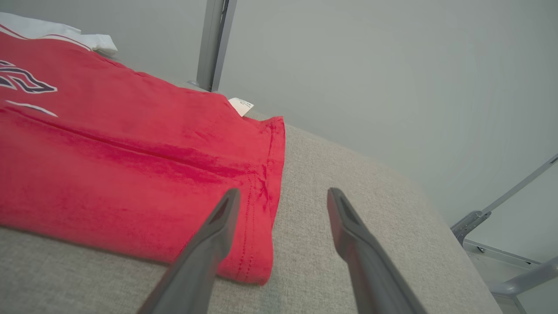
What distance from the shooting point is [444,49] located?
48.9cm

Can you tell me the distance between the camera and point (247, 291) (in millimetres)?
120

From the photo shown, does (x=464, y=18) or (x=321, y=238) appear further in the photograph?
(x=464, y=18)

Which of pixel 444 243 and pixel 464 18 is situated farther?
pixel 464 18

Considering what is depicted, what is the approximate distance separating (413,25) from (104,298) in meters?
0.663

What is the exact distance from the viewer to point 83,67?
0.215 metres

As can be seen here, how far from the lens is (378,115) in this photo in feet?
1.972

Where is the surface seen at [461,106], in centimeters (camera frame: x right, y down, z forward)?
(48.3, -18.2, 55.6)

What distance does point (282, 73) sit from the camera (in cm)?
56.2

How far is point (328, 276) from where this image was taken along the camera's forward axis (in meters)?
0.149

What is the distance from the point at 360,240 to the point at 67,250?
135 millimetres

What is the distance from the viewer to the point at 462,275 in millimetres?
225

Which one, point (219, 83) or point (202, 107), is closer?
point (202, 107)

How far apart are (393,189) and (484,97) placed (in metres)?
0.484

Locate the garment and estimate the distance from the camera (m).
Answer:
(108, 152), 0.149 m

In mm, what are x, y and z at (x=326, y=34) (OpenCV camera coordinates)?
(110, -330, 500)

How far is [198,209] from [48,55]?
0.776ft

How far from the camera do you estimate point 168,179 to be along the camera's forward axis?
151 millimetres
